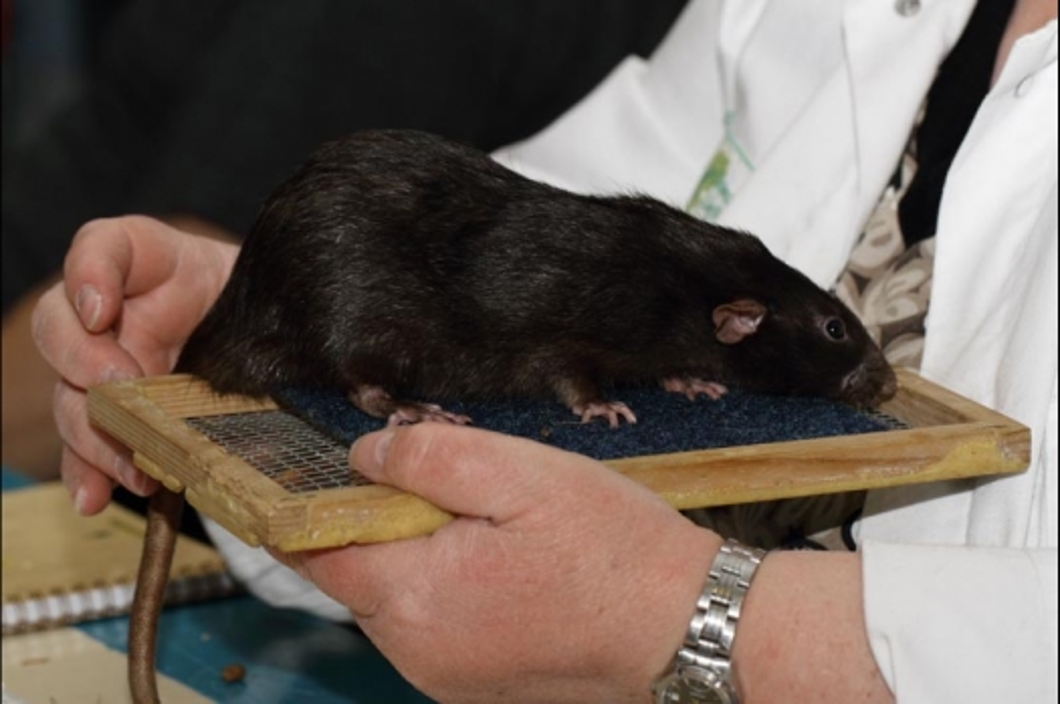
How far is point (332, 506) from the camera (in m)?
1.229
